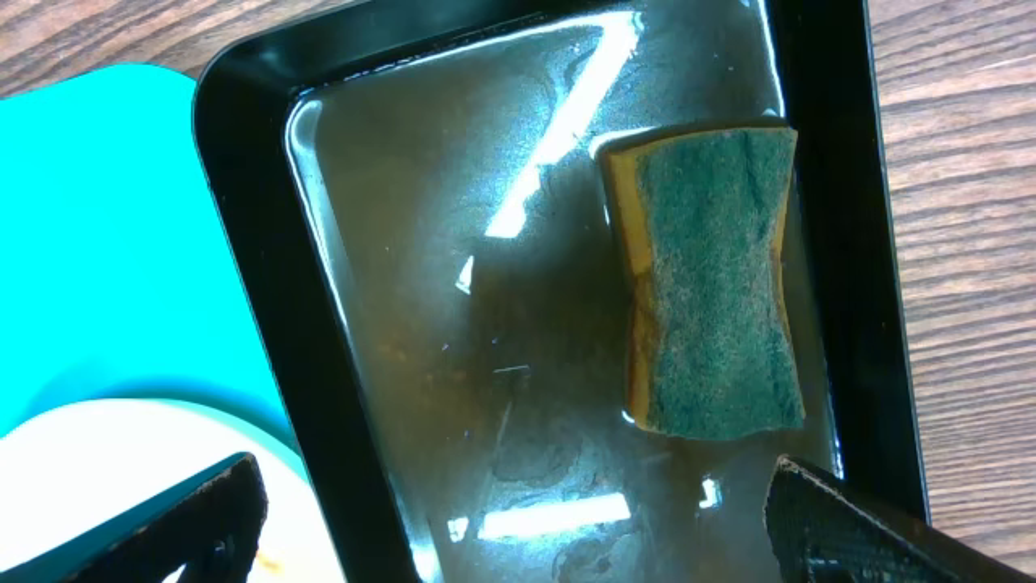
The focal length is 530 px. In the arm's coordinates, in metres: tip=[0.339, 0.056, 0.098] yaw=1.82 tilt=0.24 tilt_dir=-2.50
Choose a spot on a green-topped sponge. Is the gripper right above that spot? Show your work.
Green-topped sponge: at (711, 284)
Where the gripper would land: (540, 327)
Gap right in the picture: about 0.052 m
Gap up in the picture: about 0.023 m
Picture right, in the arm's axes = (cos(yaw), sin(yaw)) = (cos(1.82), sin(1.82)) = (-0.247, 0.969)
Picture up, in the arm's axes = (-sin(yaw), cos(yaw)) = (-0.969, -0.247)
Move = gap right * picture right + gap up * picture up = 0.052 * (-0.247, 0.969) + 0.023 * (-0.969, -0.247) = (-0.035, 0.045) m
Goal = tip + move = (0.339, 0.056) + (-0.035, 0.045) = (0.304, 0.101) m
Length of the move = sqrt((-0.035)^2 + 0.045^2) = 0.057 m
Lined up (within 0.02 m)? 0.057 >= 0.02, so no
